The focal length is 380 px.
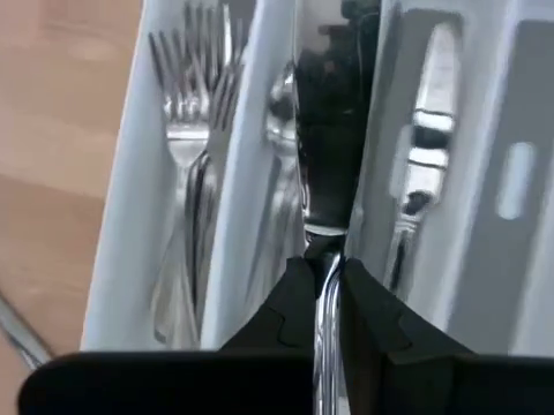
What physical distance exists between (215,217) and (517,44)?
0.642 feet

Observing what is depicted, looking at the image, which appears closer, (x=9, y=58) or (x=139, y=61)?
(x=139, y=61)

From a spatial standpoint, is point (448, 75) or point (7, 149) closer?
point (448, 75)

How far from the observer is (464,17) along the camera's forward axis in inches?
8.06

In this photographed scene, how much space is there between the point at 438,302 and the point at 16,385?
0.297 m

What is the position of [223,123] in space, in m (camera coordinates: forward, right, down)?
(0.220, -0.031, -0.049)

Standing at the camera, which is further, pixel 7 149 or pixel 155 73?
pixel 7 149

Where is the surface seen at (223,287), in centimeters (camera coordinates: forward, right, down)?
(21.3, -3.0, 4.6)

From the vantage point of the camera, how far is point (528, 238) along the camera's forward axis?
0.196m

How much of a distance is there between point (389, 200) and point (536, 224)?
78 mm

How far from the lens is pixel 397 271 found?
209 millimetres

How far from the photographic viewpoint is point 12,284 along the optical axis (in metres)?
0.276

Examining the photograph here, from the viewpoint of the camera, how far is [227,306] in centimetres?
21.9

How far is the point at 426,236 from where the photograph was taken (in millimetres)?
206

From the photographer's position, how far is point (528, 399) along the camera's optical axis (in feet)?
0.113

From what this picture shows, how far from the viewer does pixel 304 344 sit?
6.0 centimetres

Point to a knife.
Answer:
(327,151)

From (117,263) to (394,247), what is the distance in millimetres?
157
